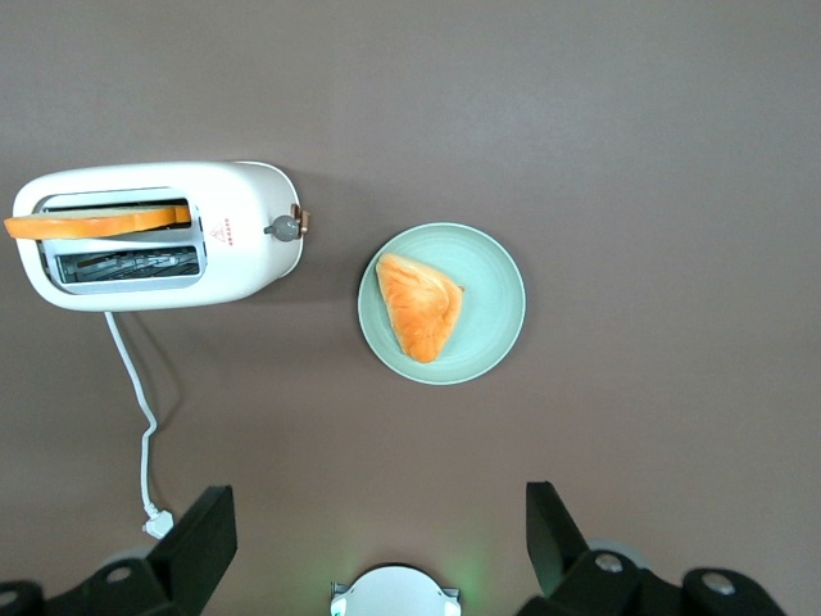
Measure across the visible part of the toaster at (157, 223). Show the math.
True span: about 12.8 cm
Edge pixels: (154, 163), (162, 306)
Span in the image = sqrt((162 - 154)^2 + (306 - 163)^2) = 143 px
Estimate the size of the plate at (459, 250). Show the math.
True span: about 20.0 cm
Edge pixels: (383, 361), (499, 245)
Span in the image = sqrt((499 - 383)^2 + (361 - 245)^2) = 164 px
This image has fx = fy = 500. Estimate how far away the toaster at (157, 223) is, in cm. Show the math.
Distance = focal length * true span / span in the image = 500 * 12.8 / 143 = 44.8 cm
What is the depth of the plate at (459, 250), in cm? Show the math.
Distance = focal length * true span / span in the image = 500 * 20.0 / 164 = 61.0 cm
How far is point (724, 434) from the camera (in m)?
0.65
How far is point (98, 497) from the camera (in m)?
0.68
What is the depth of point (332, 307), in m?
0.62
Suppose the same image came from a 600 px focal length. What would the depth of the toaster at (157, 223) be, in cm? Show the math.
Distance = focal length * true span / span in the image = 600 * 12.8 / 143 = 53.7 cm
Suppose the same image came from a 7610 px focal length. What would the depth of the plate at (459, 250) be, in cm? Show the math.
Distance = focal length * true span / span in the image = 7610 * 20.0 / 164 = 928.0 cm
